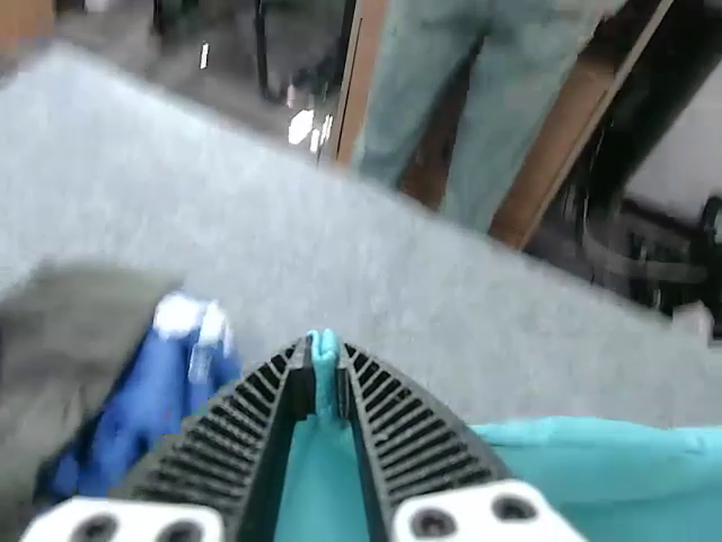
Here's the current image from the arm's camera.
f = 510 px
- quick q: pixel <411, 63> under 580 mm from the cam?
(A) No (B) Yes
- (A)
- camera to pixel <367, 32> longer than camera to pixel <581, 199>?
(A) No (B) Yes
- (A)
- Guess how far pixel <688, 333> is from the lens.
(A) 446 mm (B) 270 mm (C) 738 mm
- (A)
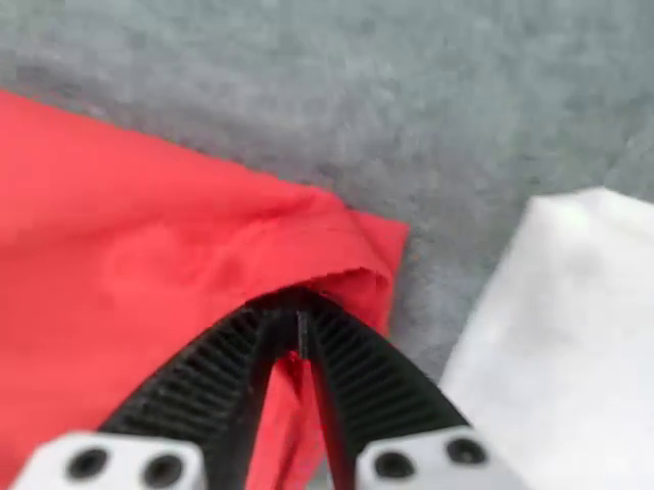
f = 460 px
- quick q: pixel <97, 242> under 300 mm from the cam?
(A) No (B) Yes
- (B)
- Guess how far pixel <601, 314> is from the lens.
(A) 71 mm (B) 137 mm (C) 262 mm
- (B)
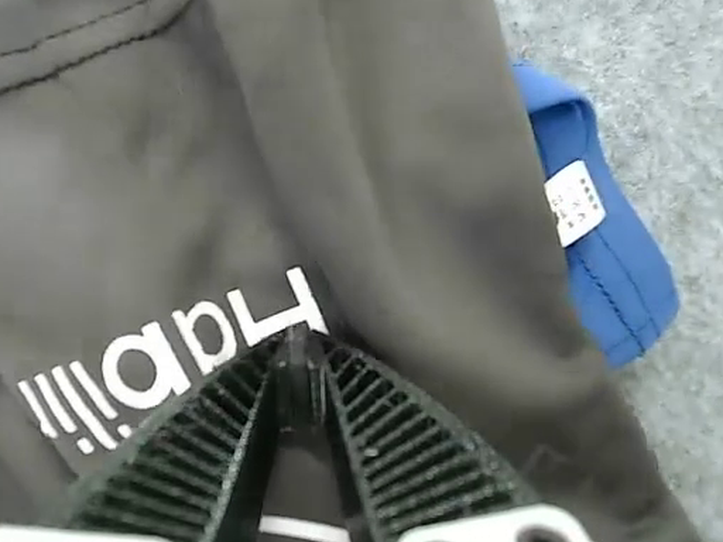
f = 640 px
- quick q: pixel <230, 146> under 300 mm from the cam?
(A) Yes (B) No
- (A)
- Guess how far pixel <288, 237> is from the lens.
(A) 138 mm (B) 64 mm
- (A)
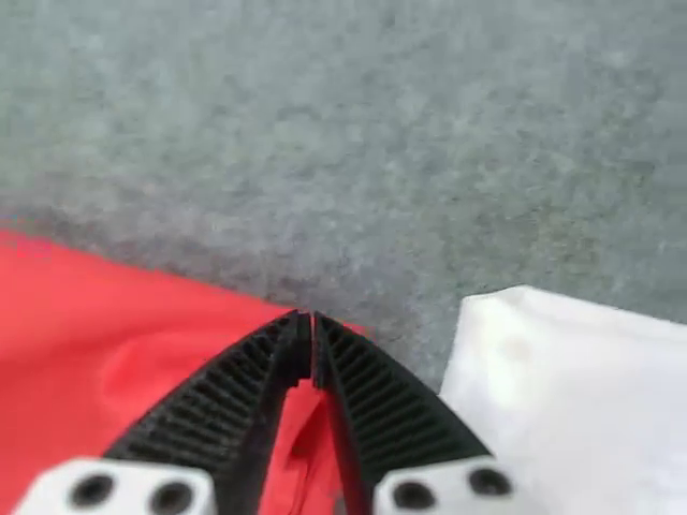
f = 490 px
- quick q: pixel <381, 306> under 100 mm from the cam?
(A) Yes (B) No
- (B)
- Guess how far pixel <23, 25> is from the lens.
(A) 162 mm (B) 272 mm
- (A)
